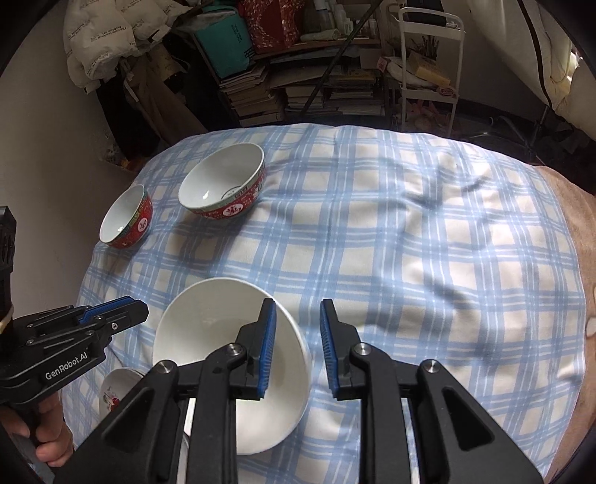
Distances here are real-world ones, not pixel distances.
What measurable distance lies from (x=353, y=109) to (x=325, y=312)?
3.055 ft

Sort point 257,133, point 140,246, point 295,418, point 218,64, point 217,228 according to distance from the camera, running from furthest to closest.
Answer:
1. point 218,64
2. point 257,133
3. point 140,246
4. point 217,228
5. point 295,418

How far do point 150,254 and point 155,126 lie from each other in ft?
2.863

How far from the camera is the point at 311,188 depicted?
25.2cm

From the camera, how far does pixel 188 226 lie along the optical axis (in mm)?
279

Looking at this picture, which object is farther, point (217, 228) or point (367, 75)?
point (367, 75)

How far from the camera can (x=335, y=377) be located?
0.064m

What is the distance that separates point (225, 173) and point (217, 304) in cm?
18.6

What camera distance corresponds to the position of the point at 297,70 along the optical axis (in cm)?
72.0

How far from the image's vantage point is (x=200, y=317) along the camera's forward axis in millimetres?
176

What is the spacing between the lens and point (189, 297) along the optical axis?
16.9 cm

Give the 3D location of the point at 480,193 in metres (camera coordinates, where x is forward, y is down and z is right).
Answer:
(0.202, -0.063, 0.216)

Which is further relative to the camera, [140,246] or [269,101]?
[269,101]

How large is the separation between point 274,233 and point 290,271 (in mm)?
47

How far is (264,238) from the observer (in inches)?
9.22

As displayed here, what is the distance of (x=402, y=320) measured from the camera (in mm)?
167

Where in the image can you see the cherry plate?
(116, 391)

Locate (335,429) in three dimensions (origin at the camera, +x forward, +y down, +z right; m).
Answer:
(0.142, 0.149, 0.032)
